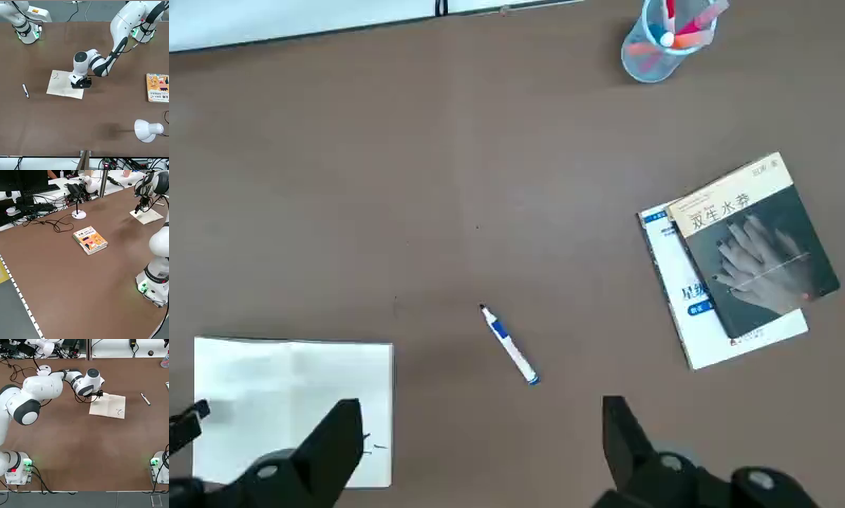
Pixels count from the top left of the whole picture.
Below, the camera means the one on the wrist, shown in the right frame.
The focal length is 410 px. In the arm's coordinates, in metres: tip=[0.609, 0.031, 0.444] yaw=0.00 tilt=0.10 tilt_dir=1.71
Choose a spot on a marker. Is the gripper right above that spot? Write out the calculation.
Marker: at (509, 345)
Going straight down, the gripper lands at: (508, 289)
Gap right in the image ~ 0.002 m
Gap up in the image ~ -0.079 m
Image right, in the arm's axes = (cos(yaw), sin(yaw)) = (cos(0.00), sin(0.00)) = (1.000, 0.000)
Image up, in the arm's axes = (-sin(yaw), cos(yaw)) = (0.000, 1.000)
Move = gap right * image right + gap up * image up = 0.002 * (1.000, 0.000) + (-0.079) * (0.000, 1.000) = (0.002, -0.079) m
New position = tip + move = (0.609, 0.031) + (0.002, -0.079) = (0.611, -0.048) m
Distance to move = sqrt(0.002**2 + (-0.079)**2) = 0.079 m
Lined up (within 0.02 m)? 0.079 >= 0.02, so no
